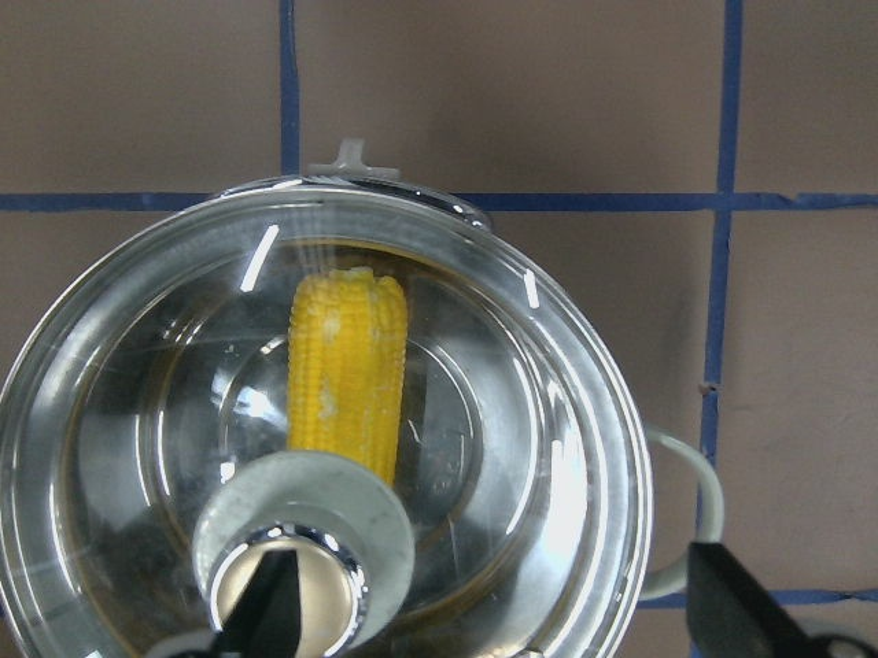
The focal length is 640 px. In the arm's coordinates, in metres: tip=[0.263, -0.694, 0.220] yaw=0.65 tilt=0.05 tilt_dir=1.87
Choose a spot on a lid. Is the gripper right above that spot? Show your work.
Lid: pixel (549, 454)
Spot straight below the gripper: (459, 418)
Error right in the image: about 0.039 m
Error up in the image: about -0.008 m
Image right, in the arm's axes = (cos(yaw), sin(yaw)) = (cos(0.65), sin(0.65)) = (0.796, 0.605)
Image up, in the arm's axes = (-sin(yaw), cos(yaw)) = (-0.605, 0.796)
Move = error right * image right + error up * image up = 0.039 * (0.796, 0.605) + (-0.008) * (-0.605, 0.796) = (0.036, 0.017) m
Goal = tip + move = (0.263, -0.694) + (0.036, 0.017) = (0.299, -0.677) m
Length of the move = sqrt(0.036^2 + 0.017^2) = 0.040 m
Lined up (within 0.02 m)? 0.040 >= 0.02, so no
